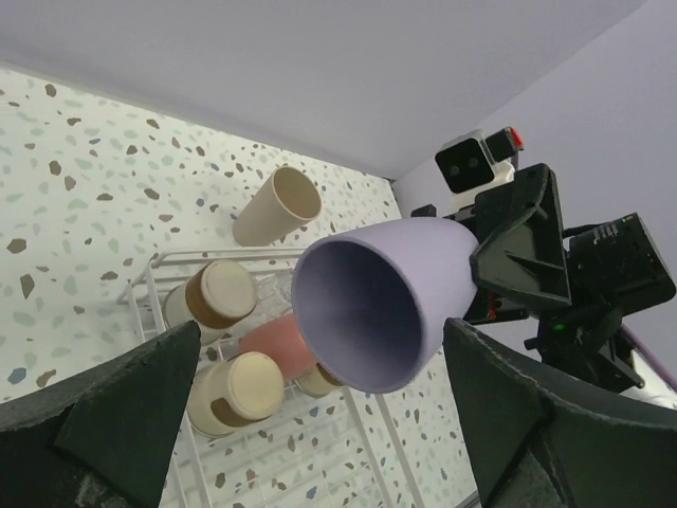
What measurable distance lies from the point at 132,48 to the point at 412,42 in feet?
1.380

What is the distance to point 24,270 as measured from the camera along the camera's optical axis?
420 mm

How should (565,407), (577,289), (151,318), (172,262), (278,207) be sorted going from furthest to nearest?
(278,207), (151,318), (172,262), (577,289), (565,407)

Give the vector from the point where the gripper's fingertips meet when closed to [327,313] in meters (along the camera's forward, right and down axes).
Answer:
(0.083, -0.002, 0.007)

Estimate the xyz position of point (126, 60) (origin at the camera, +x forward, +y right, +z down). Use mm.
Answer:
(557, -299, -268)

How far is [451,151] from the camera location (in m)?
0.341

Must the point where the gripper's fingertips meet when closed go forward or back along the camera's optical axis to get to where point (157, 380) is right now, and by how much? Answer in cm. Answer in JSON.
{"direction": "back", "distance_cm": 3.7}

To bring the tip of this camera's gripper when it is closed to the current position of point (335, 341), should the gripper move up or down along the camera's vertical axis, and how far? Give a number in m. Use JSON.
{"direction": "down", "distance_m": 0.022}

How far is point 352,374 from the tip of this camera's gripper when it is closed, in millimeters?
75

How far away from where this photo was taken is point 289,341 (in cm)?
44.6

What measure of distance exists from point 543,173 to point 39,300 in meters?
0.480

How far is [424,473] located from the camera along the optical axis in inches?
27.37

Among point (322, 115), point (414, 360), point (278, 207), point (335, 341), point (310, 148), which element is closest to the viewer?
point (414, 360)

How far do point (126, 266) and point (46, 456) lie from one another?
1.568 feet

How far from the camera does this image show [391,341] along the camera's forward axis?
0.231 meters

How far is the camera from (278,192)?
2.015 ft

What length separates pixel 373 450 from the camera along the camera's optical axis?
25.26 inches

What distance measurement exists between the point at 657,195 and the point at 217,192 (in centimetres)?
75.5

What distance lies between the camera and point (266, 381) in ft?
1.342

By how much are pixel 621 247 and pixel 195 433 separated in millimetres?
463

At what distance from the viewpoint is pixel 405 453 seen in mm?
659

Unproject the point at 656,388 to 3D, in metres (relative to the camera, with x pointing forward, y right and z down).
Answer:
(0.351, 0.268, 0.113)

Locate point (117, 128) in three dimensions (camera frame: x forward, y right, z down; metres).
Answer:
(0.570, -0.317, -0.179)

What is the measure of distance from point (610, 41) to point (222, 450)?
0.962 metres

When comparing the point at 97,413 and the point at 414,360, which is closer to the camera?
the point at 97,413

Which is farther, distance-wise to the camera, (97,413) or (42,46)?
(42,46)

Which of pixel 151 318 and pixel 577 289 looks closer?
pixel 577 289
